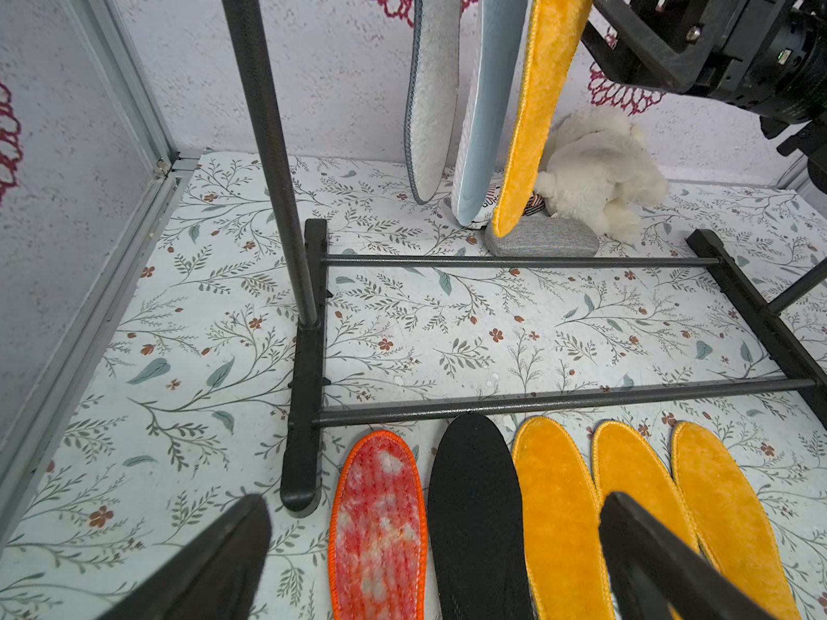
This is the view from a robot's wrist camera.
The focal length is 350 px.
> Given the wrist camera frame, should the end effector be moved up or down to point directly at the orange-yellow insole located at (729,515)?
That's a move down.
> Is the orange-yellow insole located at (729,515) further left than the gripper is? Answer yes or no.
no
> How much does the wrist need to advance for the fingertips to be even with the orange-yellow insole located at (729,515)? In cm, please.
13.8 centimetres more.
